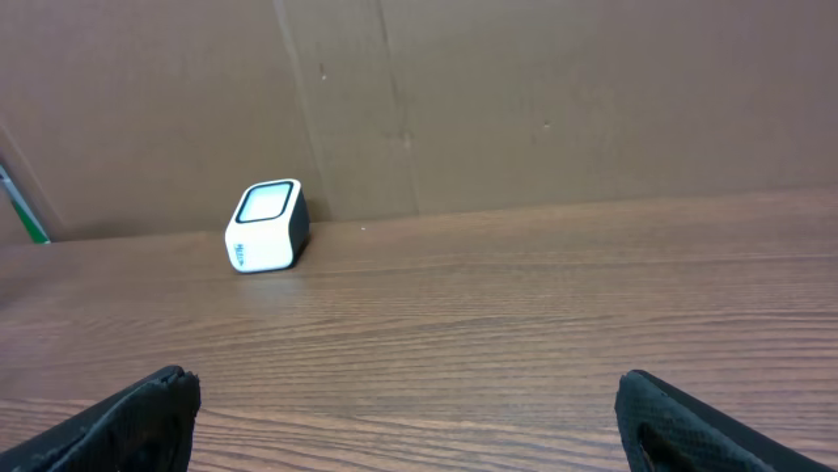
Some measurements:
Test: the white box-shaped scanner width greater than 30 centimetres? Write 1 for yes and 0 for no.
0
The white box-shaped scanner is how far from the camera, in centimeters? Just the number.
54.9
